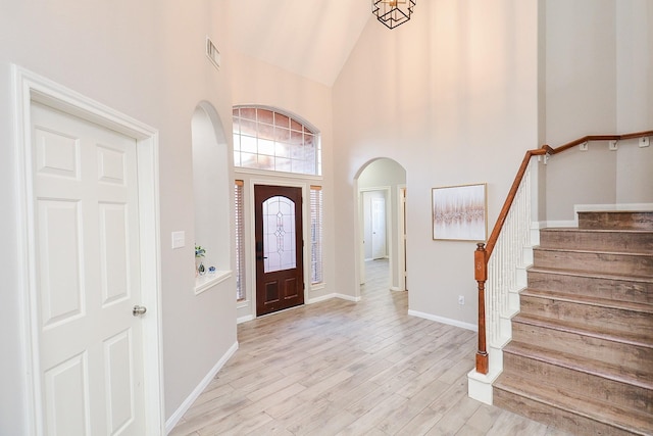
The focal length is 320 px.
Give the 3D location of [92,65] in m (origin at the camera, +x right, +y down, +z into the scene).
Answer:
(-1.17, -0.76, 1.59)

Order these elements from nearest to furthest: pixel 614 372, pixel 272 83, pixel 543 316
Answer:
1. pixel 614 372
2. pixel 543 316
3. pixel 272 83

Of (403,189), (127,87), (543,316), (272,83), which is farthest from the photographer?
(403,189)

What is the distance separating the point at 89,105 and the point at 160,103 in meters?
0.71

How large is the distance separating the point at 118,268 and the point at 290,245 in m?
3.50

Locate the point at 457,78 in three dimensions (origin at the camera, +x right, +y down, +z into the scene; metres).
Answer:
(1.74, -1.85, 4.22)

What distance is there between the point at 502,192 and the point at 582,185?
89cm

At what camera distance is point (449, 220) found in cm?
434

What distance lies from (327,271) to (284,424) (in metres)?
3.54

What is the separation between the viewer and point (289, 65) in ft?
16.9

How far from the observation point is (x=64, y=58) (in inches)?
56.2

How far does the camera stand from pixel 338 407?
2.55m

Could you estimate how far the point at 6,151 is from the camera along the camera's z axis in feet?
3.82

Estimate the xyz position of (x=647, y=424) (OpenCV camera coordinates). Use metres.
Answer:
(2.00, 1.29, 1.99)

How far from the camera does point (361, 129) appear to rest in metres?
5.41

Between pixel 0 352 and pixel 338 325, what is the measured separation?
3733 mm

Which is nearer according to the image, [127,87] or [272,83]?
[127,87]

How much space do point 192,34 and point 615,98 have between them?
464 centimetres

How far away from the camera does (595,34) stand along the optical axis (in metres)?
3.72

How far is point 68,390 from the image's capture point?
155cm

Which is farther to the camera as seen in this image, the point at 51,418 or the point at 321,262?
the point at 321,262

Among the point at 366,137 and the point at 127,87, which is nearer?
the point at 127,87

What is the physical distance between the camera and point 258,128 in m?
4.95
